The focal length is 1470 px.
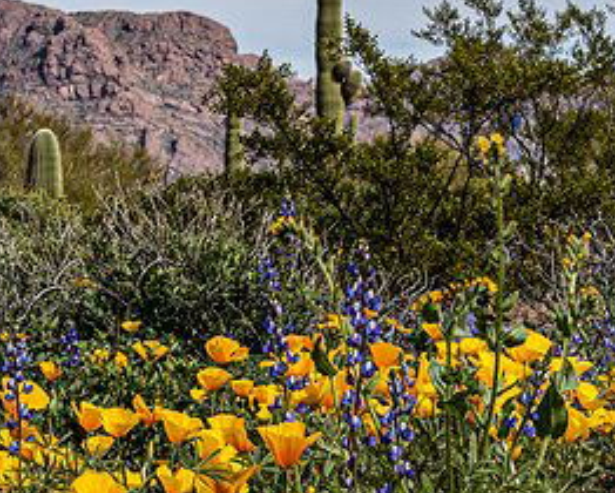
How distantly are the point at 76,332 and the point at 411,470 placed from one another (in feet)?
11.0

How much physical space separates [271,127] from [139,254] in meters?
3.70

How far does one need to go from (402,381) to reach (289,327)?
256 centimetres

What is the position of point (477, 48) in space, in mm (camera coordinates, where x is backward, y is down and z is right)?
(-9784, -1329, 1141)

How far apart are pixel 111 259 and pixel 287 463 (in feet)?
14.6

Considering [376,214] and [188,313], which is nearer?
[188,313]

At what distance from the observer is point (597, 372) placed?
4545mm

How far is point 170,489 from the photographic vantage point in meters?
2.48

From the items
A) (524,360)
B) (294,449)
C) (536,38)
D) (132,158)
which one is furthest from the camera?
(132,158)

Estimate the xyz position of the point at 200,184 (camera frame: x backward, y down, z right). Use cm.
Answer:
(-1034, -44, -75)

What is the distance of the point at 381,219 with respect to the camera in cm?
947

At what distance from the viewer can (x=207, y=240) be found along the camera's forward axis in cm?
658

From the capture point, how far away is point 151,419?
294cm

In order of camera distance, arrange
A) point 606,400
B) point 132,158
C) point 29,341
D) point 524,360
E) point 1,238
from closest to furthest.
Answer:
1. point 524,360
2. point 606,400
3. point 29,341
4. point 1,238
5. point 132,158

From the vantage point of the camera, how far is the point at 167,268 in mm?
6329

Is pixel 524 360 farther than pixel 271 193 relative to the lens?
No

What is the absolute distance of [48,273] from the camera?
651cm

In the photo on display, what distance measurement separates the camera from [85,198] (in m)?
19.5

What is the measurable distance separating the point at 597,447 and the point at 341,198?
6282 mm

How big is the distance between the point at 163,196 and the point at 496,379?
7684 millimetres

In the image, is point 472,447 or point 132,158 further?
point 132,158

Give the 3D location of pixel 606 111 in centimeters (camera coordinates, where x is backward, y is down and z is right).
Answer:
(-1111, -103, 227)

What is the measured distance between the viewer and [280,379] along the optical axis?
3.98m
